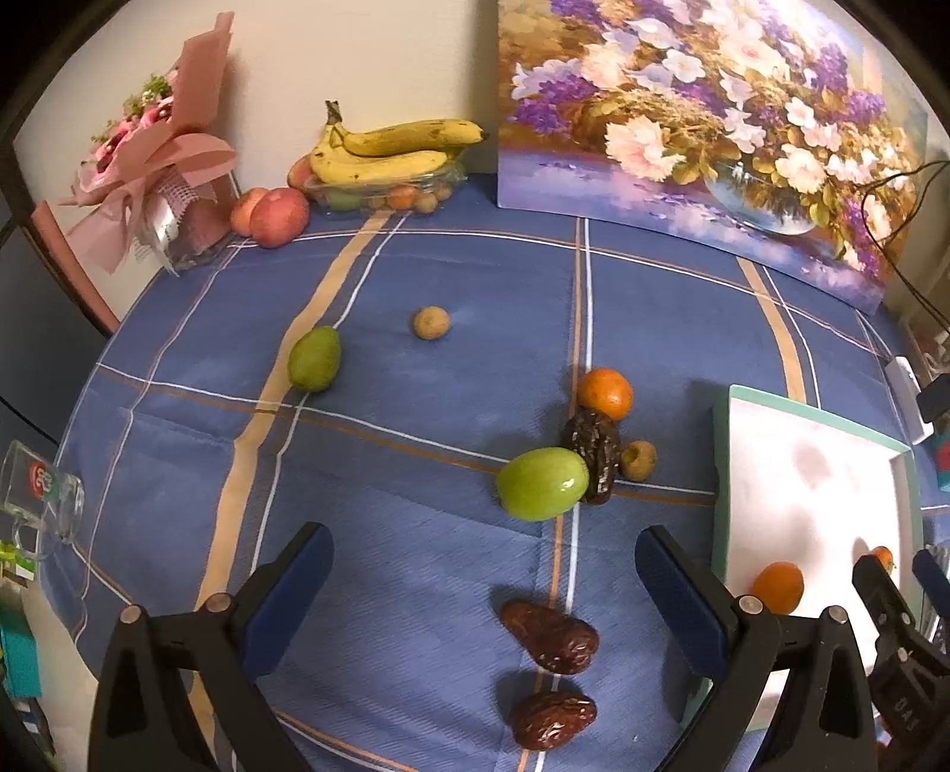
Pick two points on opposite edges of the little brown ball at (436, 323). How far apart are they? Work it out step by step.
Physical span ≈ 2.9 cm
Edge pixels: (411, 323), (450, 323)
Span in pixels = 450 - 411 = 39 px
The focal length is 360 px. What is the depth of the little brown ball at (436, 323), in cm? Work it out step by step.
Depth = focal length × physical span / span in pixels = 360 × 2.9 / 39 = 26.8 cm
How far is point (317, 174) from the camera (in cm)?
32.6
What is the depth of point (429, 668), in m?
0.167
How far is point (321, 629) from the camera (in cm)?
17.6
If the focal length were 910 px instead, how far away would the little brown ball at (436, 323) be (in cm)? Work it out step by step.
Depth = focal length × physical span / span in pixels = 910 × 2.9 / 39 = 67.7 cm
